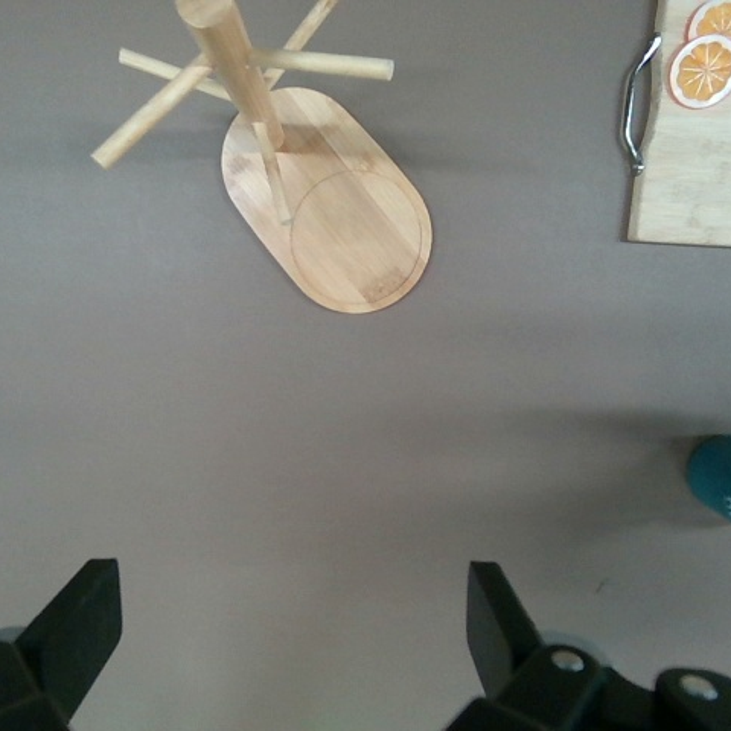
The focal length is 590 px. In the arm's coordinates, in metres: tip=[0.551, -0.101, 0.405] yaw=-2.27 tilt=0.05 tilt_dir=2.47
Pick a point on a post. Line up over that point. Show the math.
Post: at (215, 23)
Spot straight below the gripper: (319, 377)
Error right in the picture ≈ -0.035 m
Error up in the picture ≈ 0.200 m
Picture right, in the arm's axes = (cos(yaw), sin(yaw)) = (cos(-2.27), sin(-2.27)) = (-0.644, -0.765)
Picture up, in the arm's axes = (-sin(yaw), cos(yaw)) = (0.765, -0.644)
Move = error right × picture right + error up × picture up = -0.035 × (-0.644, -0.765) + 0.200 × (0.765, -0.644) = (0.176, -0.102) m
New position = tip + move = (0.551, -0.101) + (0.176, -0.102) = (0.727, -0.203) m
Distance to move = √(0.176² + (-0.102)²) = 0.203 m
Lined up already (within 0.02 m)? 0.203 ≥ 0.02, so no
